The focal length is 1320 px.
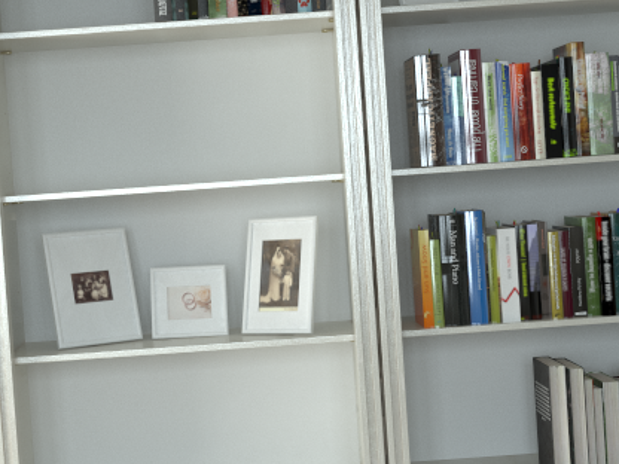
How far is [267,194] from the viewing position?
3.64m

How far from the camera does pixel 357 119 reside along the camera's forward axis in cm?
327

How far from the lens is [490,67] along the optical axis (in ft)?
11.1

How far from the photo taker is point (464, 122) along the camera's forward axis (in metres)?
3.38

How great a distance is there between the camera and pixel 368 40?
129 inches

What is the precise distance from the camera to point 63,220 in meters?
3.61

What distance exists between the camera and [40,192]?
361 centimetres

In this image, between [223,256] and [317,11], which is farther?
[223,256]

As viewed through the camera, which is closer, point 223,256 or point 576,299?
point 576,299

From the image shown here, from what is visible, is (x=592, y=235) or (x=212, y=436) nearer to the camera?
(x=592, y=235)

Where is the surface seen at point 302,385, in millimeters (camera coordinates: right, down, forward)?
(-20, 428, 3672)

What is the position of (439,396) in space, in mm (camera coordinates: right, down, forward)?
(360, 457, 3696)

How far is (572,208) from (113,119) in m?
1.29

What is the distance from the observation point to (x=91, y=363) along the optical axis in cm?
363

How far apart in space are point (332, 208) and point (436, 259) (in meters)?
0.40

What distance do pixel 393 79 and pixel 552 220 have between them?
591 millimetres

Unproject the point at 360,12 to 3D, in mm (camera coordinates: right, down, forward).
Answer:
(125, -541, 3262)

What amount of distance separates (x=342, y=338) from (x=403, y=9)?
839 mm

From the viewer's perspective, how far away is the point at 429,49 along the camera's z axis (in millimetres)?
3391

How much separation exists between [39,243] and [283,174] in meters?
0.70

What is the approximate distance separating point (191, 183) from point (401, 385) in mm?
728
